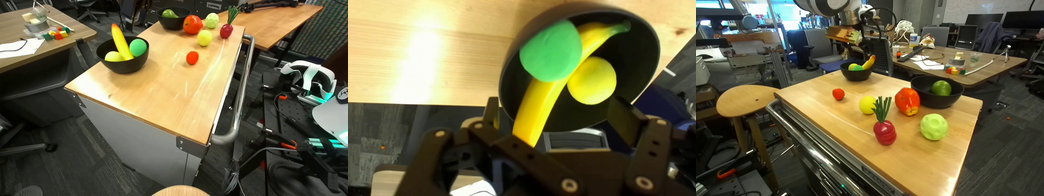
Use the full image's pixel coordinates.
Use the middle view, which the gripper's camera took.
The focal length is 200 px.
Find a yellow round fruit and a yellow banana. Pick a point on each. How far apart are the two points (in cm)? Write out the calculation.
Yellow round fruit: pixel (592, 80), depth ≈ 22.1 cm
Yellow banana: pixel (535, 109), depth ≈ 21.9 cm
Offset in the image plane ≈ 7.1 cm
Depth offset = 22.1 − 21.9 = 0.2 cm
Total distance = √(offset in the image plane² + depth offset²) = √(7.1² + 0.2²) = 7.1 cm
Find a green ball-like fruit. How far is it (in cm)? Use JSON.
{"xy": [552, 51], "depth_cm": 18.4}
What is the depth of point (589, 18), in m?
0.21
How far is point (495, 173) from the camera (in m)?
0.10
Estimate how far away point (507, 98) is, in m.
0.22
